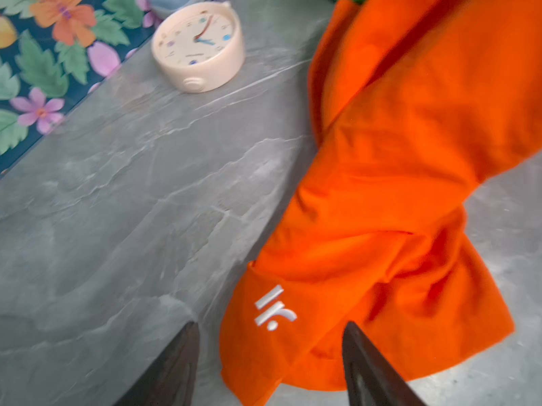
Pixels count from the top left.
<question>What distance is the small white logo at column 274, row 309 from the camera at? Tell me briefly.</question>
<answer>Maybe 177 mm.</answer>
<question>How long would a straight line from the small white logo at column 274, row 309 to point column 539, row 123 be? Tell me briefly.</question>
<answer>Around 203 mm, point to point.</answer>
<question>Depth to point column 200, row 254, please. Answer in a sentence.</question>
<answer>It's about 238 mm away.</answer>
<question>how far is it point column 509, row 195 to point column 33, row 165
Tell me briefly.</question>
<answer>Close to 572 mm.</answer>
<question>I need to know: is point column 406, row 335 nearer the camera than point column 509, row 195 is? Return a boolean.</question>
<answer>True</answer>
<question>Which one is more in the foreground, point column 33, row 165 or point column 539, row 123? Answer in a sentence.</question>
<answer>The closer one is point column 539, row 123.</answer>
<question>Where along the depth axis is point column 24, row 16, counting from the camera? Tell me briefly.</question>
<answer>295 mm.</answer>
<question>depth of point column 292, row 79
Tell me briefly.</question>
<answer>Around 307 mm.</answer>
